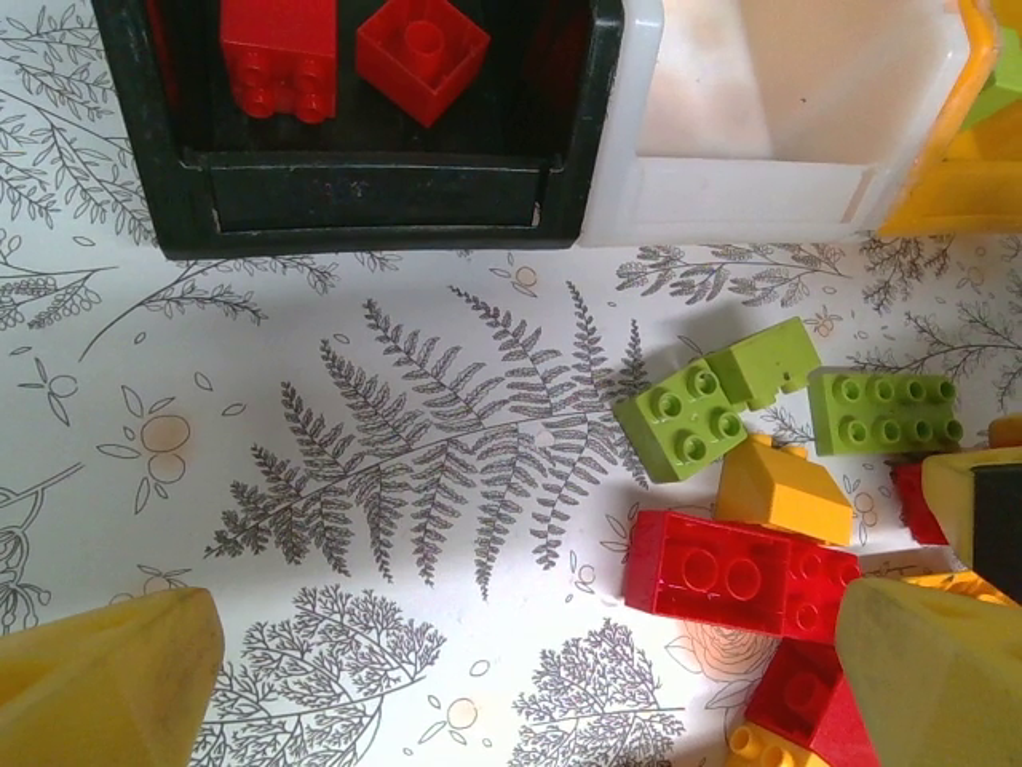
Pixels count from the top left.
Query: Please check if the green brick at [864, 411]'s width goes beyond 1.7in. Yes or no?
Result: No
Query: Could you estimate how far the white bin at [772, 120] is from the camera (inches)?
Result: 10.5
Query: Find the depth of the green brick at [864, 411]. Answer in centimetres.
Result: 24.1
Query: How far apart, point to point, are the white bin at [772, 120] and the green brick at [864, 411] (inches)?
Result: 5.1
